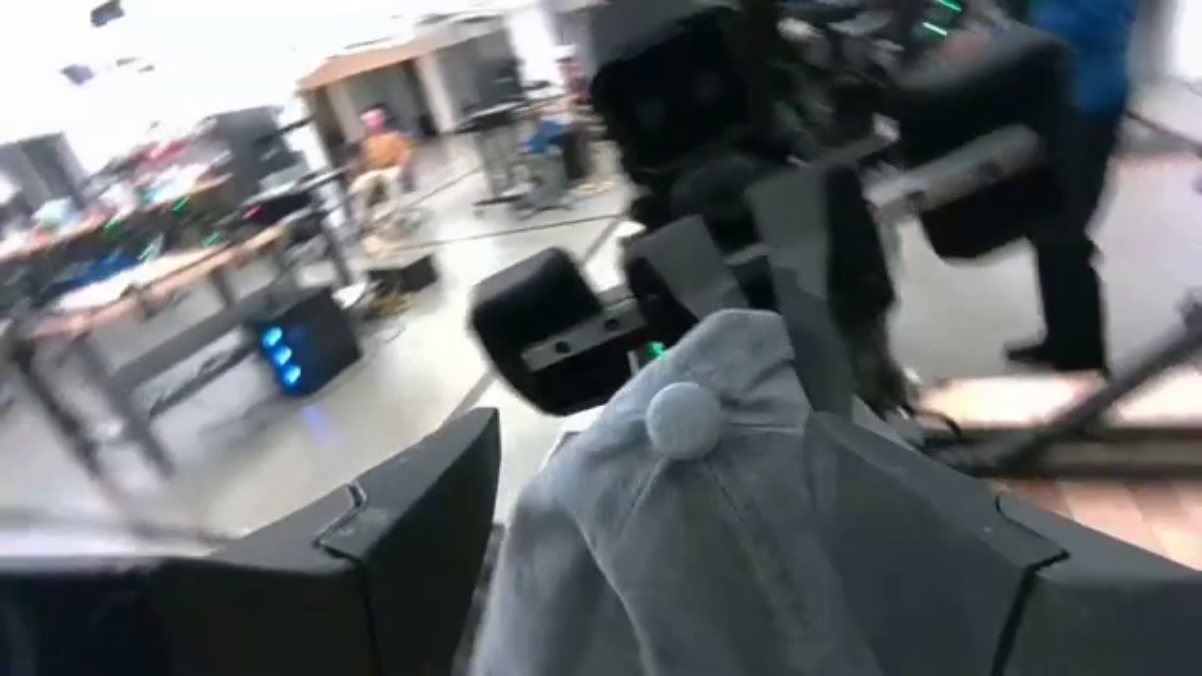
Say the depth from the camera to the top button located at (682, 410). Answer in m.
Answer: 0.13 meters
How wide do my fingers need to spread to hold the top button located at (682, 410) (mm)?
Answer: 16 millimeters
